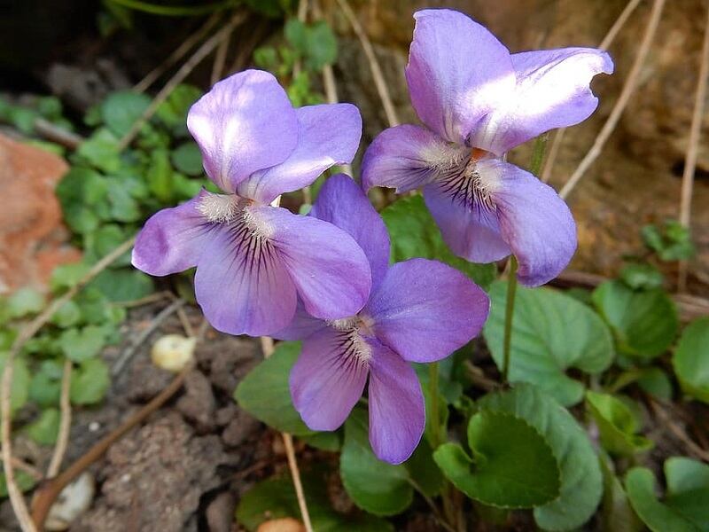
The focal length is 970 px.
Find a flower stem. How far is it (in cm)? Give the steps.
Position in the image: (509, 316)
Edge pixels: (504, 381), (513, 255)
Apparent span = √((513 - 504)² + (381 - 255)²) = 126 px
Real span ≈ 1.3 cm
Depth = focal length × real span / apparent span = 970 × 1.3 / 126 = 10.0 cm
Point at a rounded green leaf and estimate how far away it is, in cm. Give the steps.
Position in the image: (549, 340)
Edge pixels: (491, 304), (602, 371)
Apparent span = √((602 - 491)² + (371 - 304)²) = 130 px
Real span ≈ 1.5 cm
Depth = focal length × real span / apparent span = 970 × 1.5 / 130 = 11.2 cm
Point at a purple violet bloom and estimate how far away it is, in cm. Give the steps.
Position in the image: (381, 333)
Edge pixels: (362, 192), (376, 453)
Apparent span = √((376 - 362)² + (453 - 192)²) = 261 px
Real span ≈ 2.2 cm
Depth = focal length × real span / apparent span = 970 × 2.2 / 261 = 8.2 cm
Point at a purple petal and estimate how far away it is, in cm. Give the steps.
Position in the image: (544, 96)
Edge pixels: (475, 145), (603, 51)
Apparent span = √((603 - 475)² + (145 - 51)²) = 159 px
Real span ≈ 1.2 cm
Depth = focal length × real span / apparent span = 970 × 1.2 / 159 = 7.3 cm
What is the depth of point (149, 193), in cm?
14.7
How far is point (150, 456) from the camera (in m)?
0.117
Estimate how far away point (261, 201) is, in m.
0.080
